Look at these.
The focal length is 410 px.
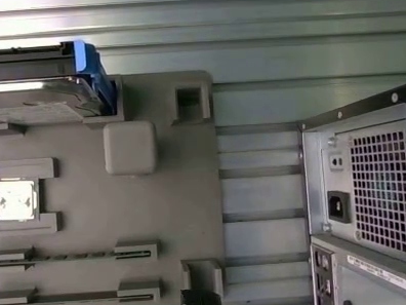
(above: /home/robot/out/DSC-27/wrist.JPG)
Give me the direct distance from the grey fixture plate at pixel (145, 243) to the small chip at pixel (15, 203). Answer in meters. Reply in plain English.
The distance is about 0.115 m.

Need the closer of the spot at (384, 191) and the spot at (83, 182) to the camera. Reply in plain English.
The closer one is the spot at (384, 191).

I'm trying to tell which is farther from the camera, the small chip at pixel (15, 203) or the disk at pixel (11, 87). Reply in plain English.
The small chip is further.

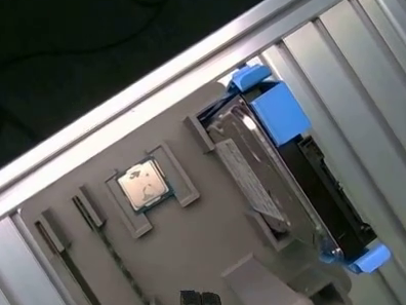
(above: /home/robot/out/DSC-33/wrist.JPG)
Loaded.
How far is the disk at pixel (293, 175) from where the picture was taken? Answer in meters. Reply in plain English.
0.206 m from the camera.

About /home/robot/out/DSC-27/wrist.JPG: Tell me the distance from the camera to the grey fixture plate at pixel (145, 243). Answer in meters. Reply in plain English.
The camera is 0.343 m from the grey fixture plate at pixel (145, 243).

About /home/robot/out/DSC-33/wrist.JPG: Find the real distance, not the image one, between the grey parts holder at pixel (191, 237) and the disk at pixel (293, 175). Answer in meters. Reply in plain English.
Estimated: 0.159 m.

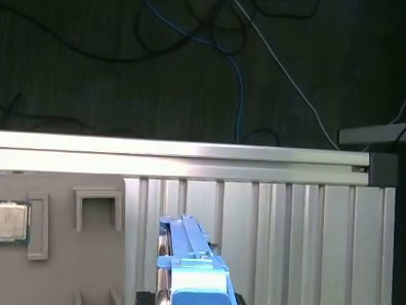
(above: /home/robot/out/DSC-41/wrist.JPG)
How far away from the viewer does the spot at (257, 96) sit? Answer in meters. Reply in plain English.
Its depth is about 1.282 m.

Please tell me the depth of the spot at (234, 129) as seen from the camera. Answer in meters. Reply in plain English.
Somewhere near 1.259 m.

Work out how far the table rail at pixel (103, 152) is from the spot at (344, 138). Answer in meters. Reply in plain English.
The distance is about 1.105 m.

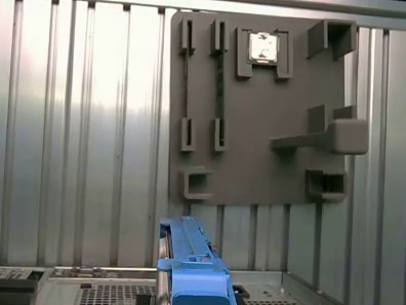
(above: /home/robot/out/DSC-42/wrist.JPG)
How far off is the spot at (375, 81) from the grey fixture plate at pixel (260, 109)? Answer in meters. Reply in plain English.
About 0.152 m.

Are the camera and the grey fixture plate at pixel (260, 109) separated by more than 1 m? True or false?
False

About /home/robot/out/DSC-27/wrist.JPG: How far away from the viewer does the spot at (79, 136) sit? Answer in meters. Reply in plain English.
Somewhere near 0.348 m.

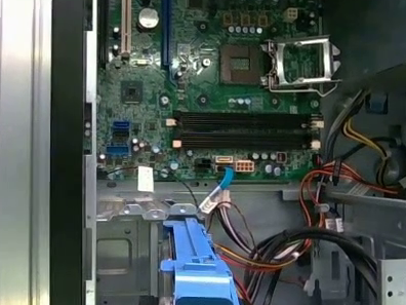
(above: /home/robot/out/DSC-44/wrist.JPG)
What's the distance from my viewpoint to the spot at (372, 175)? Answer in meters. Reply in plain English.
Its depth is about 0.456 m.

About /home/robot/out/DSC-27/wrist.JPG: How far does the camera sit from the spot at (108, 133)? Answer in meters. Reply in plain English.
The camera is 0.219 m from the spot at (108, 133).

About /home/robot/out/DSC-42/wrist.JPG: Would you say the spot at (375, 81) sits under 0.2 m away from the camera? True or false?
False

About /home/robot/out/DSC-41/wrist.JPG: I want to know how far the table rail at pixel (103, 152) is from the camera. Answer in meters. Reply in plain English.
It's about 0.380 m away.

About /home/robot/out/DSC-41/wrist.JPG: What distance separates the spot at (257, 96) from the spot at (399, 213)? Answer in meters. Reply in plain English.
Around 0.664 m, point to point.

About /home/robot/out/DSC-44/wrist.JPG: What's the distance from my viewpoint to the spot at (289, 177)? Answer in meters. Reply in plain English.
Approximately 0.431 m.

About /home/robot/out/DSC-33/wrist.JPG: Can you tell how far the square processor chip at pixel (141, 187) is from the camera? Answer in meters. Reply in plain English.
Roughly 0.328 m from the viewpoint.

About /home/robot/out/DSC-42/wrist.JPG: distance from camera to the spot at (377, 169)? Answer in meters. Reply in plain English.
I'd estimate 0.508 m.

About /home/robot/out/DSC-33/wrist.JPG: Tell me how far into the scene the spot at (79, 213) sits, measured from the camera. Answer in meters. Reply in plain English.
Roughly 0.312 m.

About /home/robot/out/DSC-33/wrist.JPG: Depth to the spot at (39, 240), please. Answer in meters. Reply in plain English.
0.309 m, roughly.

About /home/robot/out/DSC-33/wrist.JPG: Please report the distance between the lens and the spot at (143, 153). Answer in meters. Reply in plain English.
0.338 m.

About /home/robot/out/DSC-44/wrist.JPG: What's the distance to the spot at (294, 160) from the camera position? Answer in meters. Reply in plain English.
It's about 0.433 m away.

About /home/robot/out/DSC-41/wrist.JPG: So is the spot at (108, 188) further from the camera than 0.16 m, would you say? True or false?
True

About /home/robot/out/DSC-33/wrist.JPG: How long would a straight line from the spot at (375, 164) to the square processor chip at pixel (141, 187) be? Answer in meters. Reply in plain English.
Around 0.208 m, point to point.

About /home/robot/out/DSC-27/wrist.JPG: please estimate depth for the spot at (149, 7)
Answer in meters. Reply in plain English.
About 0.368 m from the camera.

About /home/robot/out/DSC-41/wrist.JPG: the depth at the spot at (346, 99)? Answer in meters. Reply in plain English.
About 1.372 m.

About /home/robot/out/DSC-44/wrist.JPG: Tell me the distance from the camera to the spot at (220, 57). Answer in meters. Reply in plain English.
Around 0.419 m.

